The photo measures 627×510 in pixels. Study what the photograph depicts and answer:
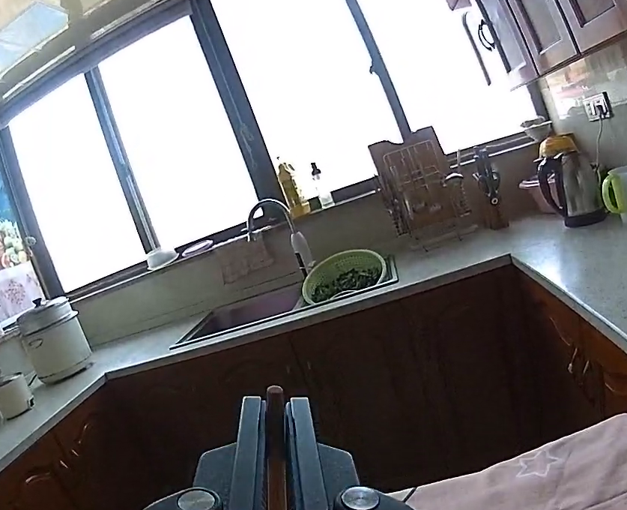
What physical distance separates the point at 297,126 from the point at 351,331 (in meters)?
0.960

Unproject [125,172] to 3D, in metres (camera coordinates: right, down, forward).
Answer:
(-0.851, -0.388, 1.970)

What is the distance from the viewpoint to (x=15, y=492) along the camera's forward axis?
890mm

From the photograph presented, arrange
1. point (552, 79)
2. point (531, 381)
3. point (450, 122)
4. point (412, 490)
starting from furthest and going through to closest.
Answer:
point (450, 122)
point (552, 79)
point (531, 381)
point (412, 490)

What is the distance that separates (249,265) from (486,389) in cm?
102.5

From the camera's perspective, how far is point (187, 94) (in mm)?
1896

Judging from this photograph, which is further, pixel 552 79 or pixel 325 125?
pixel 325 125

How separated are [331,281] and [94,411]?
908mm

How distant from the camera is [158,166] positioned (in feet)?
6.470

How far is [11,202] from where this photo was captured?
1.994 m

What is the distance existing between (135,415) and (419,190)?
124.7 centimetres

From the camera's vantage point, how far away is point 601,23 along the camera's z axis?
2.313ft

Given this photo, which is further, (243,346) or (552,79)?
(552,79)

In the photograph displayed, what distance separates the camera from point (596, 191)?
1.143m

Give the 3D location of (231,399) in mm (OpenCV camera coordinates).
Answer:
(-248, 443, 1356)

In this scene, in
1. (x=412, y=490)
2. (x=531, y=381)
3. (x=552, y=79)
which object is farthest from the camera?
(x=552, y=79)

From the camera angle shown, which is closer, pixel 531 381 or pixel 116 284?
pixel 531 381

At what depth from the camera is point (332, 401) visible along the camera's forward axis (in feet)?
4.305

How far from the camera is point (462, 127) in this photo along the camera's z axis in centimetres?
177.5

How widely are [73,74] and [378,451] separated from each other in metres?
2.097

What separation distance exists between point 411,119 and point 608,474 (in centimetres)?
161.3

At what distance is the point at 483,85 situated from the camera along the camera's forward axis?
68.29 inches

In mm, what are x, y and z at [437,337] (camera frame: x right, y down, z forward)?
(348, 226, 1247)
